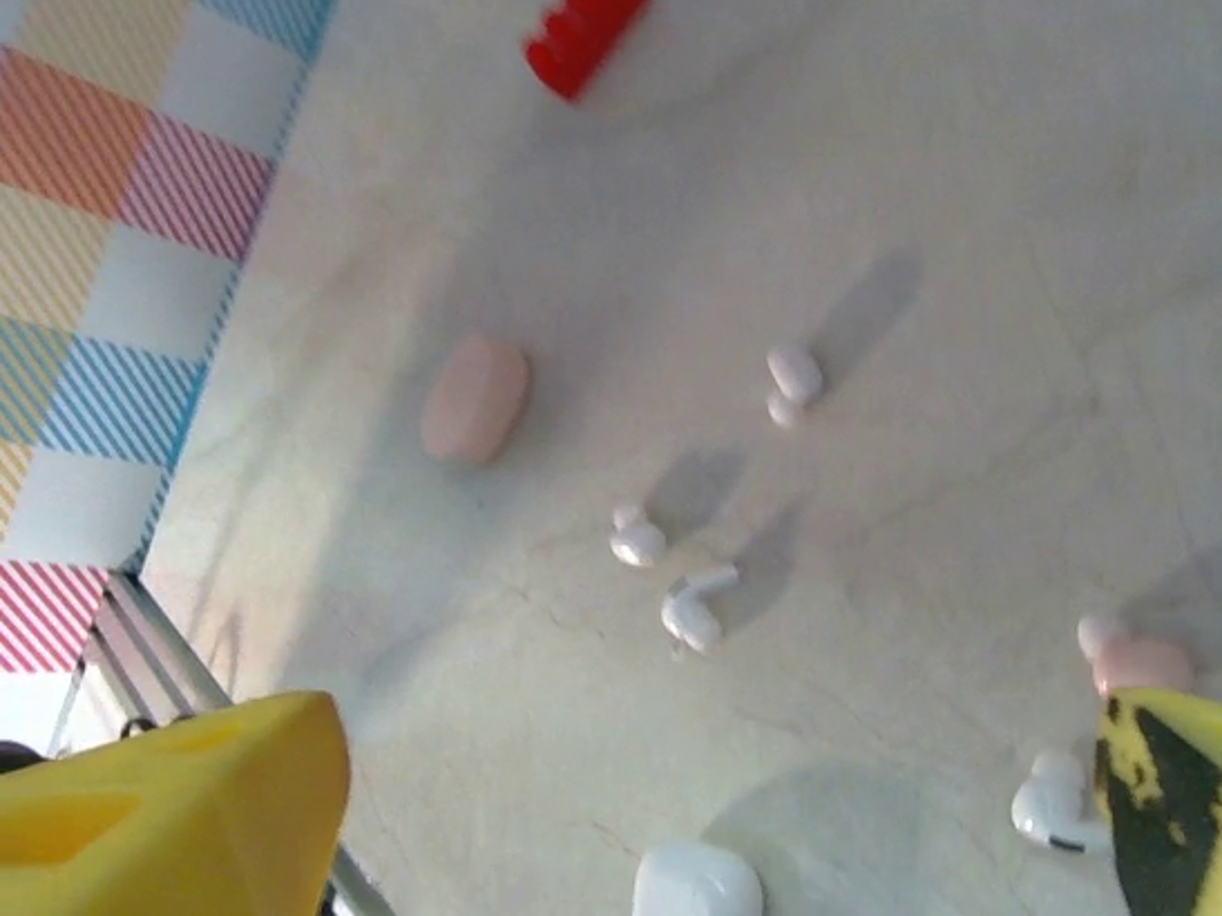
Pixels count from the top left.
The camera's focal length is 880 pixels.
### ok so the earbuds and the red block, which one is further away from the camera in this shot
red block

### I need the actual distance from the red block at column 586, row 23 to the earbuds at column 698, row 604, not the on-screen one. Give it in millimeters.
270

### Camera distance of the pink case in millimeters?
379

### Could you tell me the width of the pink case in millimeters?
43

